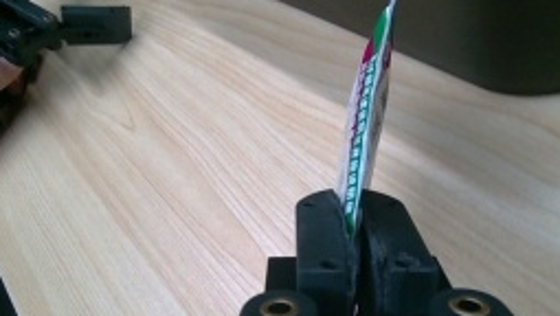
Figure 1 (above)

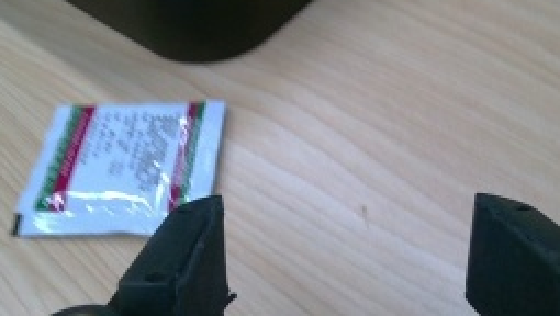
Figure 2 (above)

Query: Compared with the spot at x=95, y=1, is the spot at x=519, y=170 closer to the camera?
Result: yes
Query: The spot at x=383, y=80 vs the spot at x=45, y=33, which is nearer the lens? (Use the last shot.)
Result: the spot at x=383, y=80
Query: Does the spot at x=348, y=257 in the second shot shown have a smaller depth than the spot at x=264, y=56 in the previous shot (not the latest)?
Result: yes
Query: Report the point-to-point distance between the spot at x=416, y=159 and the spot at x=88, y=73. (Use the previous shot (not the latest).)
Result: approximately 0.245 m
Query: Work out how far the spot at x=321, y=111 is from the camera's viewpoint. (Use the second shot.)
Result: approximately 0.228 m
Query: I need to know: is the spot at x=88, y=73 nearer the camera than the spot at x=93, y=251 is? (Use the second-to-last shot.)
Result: no
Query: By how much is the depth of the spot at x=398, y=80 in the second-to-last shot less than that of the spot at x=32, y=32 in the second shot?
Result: 0.076 m
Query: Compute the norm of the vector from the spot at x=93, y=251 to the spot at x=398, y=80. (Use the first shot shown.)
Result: approximately 0.184 m
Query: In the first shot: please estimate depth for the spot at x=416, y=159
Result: approximately 0.184 m
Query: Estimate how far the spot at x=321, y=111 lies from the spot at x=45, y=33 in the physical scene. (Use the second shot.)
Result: approximately 0.164 m
